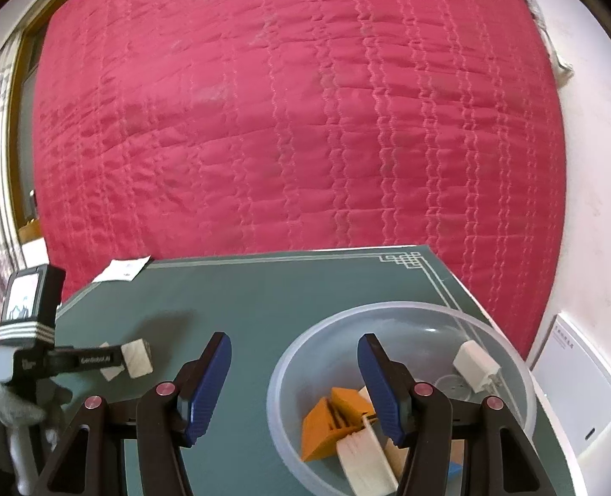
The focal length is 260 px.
How much distance separates the camera from the point at x=503, y=264? Roughly is fine.
=> 51 centimeters
Please report the distance between the lens and the point at x=421, y=146. Roughly is fine.
=> 47 centimeters
What distance is the point at x=194, y=202 from the camera at? Roughly is fine.
=> 53 centimeters
Which lies at the greater depth: the point at x=336, y=402 or the point at x=380, y=110?
=> the point at x=380, y=110
Find the depth of the point at x=126, y=180. Roughly is fine.
=> 52 centimeters
